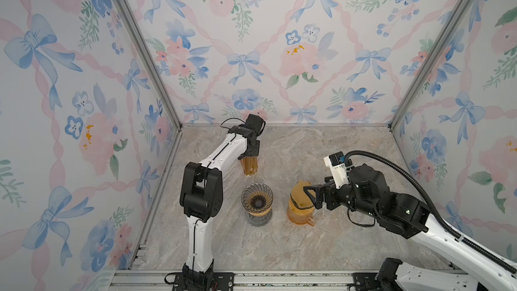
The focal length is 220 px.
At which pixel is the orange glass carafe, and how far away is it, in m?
(302, 219), 0.900 m
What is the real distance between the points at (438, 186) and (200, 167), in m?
0.96
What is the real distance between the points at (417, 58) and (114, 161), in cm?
128.0
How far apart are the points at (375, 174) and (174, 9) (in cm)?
89.8
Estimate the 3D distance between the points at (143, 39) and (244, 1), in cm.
44.0
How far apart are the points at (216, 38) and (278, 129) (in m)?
0.53
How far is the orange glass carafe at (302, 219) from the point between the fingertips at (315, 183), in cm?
27.4
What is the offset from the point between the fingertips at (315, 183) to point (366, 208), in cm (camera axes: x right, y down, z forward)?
8.8, 3.3, -16.4
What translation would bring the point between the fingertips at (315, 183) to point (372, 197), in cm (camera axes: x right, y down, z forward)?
9.1, 0.2, -19.2
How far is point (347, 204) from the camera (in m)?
0.57
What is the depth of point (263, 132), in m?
1.22
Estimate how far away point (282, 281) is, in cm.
77.0
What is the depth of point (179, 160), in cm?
110.4
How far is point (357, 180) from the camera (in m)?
0.49
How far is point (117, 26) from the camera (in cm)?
80.4
